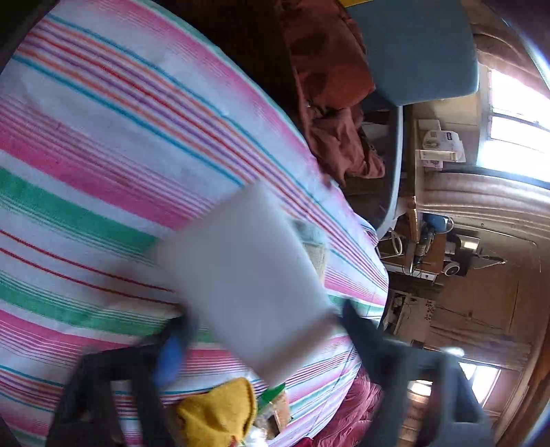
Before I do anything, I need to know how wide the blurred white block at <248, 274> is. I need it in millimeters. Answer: 58
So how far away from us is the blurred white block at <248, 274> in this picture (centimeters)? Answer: 8.7
